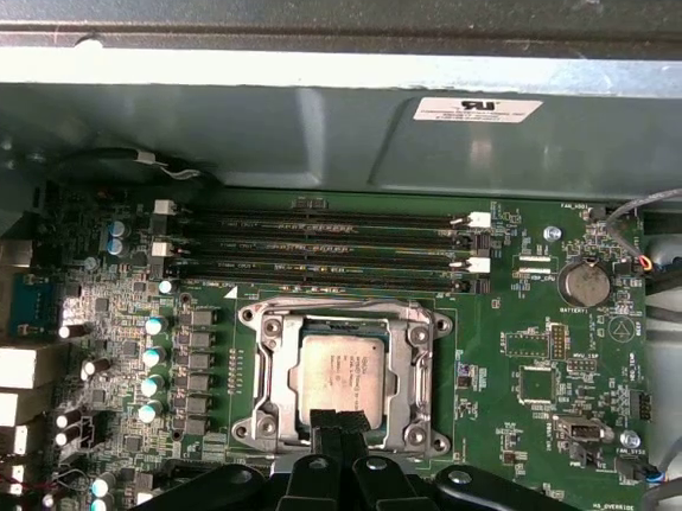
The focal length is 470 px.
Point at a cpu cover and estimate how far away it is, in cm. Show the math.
Position in the image: (338, 319)
Edge pixels: (254, 372), (431, 380)
Span in pixels = √((431 - 254)² + (380 - 372)²) = 177 px
Actual span ≈ 8.3 cm
Distance = focal length · actual span / span in pixels = 470 · 8.3 / 177 = 22.0 cm
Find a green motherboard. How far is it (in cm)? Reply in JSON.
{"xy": [540, 334], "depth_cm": 22.3}
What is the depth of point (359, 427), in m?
0.145
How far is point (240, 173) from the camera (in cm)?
22.2
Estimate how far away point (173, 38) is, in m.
0.088
